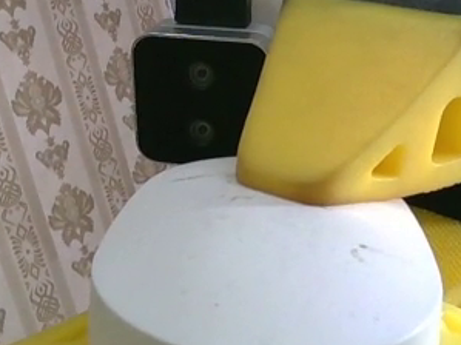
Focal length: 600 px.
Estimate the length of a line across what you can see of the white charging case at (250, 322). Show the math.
Physical size ~ 3.7 cm
Opposite edges: (90, 322), (440, 322)
Size in pixels = 440 - 90 = 350 px
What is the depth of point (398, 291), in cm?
6.3
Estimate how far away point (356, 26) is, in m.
0.088
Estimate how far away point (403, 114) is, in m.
0.080
